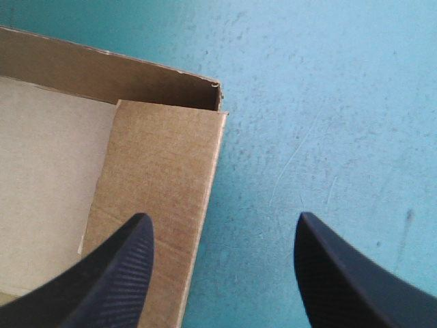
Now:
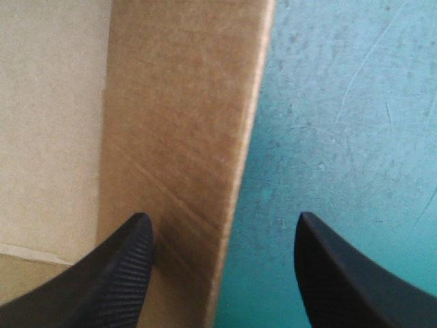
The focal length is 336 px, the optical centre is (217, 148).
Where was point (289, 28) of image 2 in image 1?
[239, 146]
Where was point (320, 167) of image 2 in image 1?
[260, 236]
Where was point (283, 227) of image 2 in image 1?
[235, 280]
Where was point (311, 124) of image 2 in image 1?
[253, 206]
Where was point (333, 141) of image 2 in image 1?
[268, 218]
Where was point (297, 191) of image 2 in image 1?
[245, 253]
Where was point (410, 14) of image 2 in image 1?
[311, 141]
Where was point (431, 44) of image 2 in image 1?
[325, 159]
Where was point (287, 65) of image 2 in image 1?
[238, 168]
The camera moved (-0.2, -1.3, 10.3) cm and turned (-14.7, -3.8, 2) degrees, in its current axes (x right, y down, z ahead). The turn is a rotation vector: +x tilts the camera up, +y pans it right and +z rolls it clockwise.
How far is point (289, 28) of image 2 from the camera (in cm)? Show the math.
Same point in image 1: (239, 146)
Lens distortion: small
Without the rotation = (239, 146) rotated by (14.7, 3.8, -2) degrees = (261, 56)
Shift in x = 261 - 289 = -28 px
Pixels from centre = 261 - 217 = 44 px
Depth = (focal length × move right - pixels from centre × move ahead) / shift = (336 × (-0.2) - 44 × 10.3) / (-28) = (-67.2 - 453.2) / (-28) = -520.4 / (-28) = 18.6 cm
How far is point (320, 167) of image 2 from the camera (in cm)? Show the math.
Same point in image 1: (260, 236)
Lens distortion: small
Without the rotation = (260, 236) rotated by (14.7, 3.8, -2) degrees = (283, 146)
Shift in x = 283 - 320 = -37 px
Pixels from centre = 283 - 217 = 66 px
Depth = (focal length × move right - pixels from centre × move ahead) / shift = (336 × (-0.2) - 66 × 10.3) / (-37) = (-67.2 - 679.8) / (-37) = -747 / (-37) = 20.2 cm
